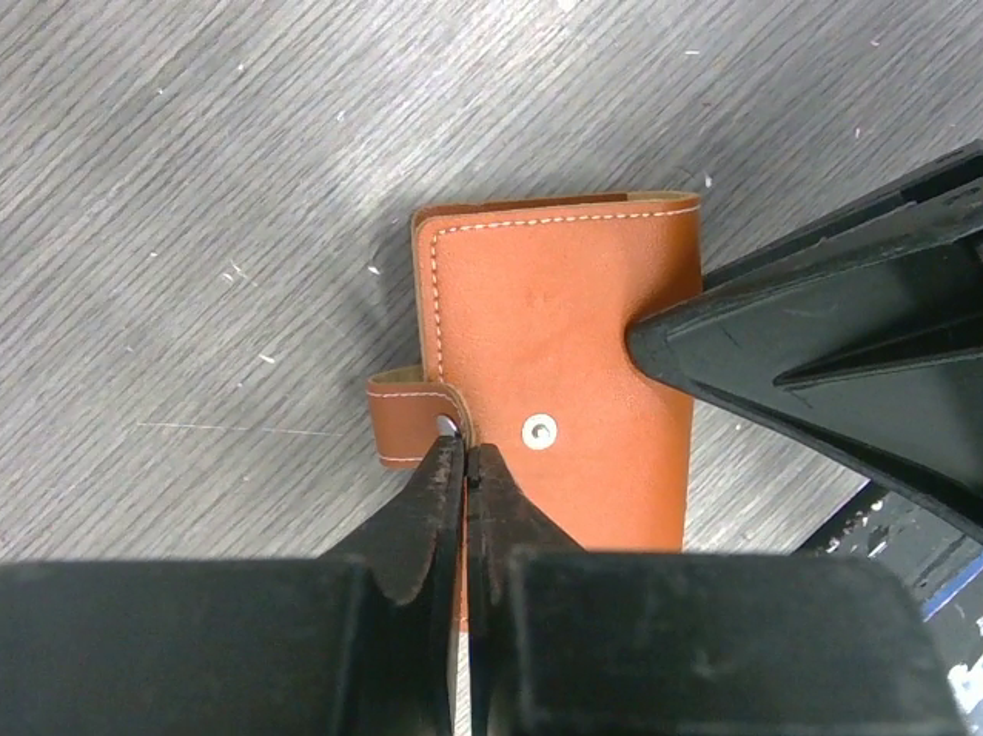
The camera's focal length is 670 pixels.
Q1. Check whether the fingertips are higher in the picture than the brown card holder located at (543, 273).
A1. no

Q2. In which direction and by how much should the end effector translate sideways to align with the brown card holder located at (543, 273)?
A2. right: 1.8 cm

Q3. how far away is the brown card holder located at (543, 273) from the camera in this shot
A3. 14.9 cm

